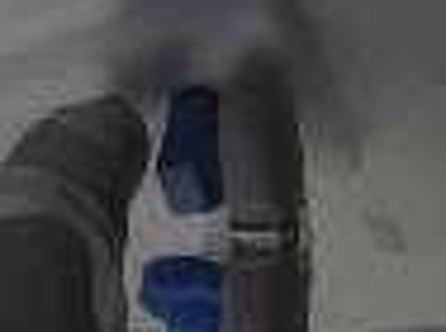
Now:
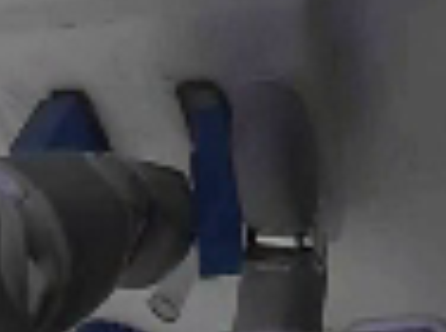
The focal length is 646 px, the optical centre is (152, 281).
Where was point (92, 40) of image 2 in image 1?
[79, 78]
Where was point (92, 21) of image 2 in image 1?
[78, 65]
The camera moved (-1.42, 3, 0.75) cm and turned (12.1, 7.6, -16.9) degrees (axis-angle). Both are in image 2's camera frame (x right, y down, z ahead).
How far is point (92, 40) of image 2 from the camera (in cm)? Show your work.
Match in image 1: (79, 78)
Lens distortion: too large to triangulate
Estimated depth ≈ 13.6 cm
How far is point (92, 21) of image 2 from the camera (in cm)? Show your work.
Match in image 1: (78, 65)
Lens distortion: too large to triangulate
Estimated depth ≈ 13.3 cm
